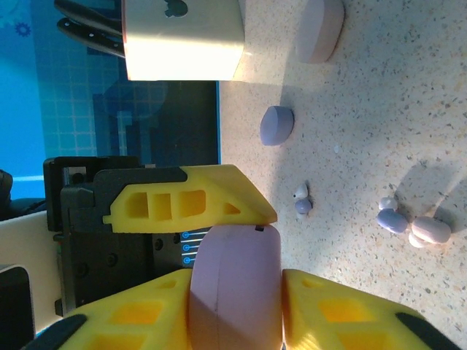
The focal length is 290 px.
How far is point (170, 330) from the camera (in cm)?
5.8
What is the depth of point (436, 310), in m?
0.184
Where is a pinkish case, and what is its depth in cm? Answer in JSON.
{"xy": [236, 308], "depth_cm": 7.6}
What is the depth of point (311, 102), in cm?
31.3
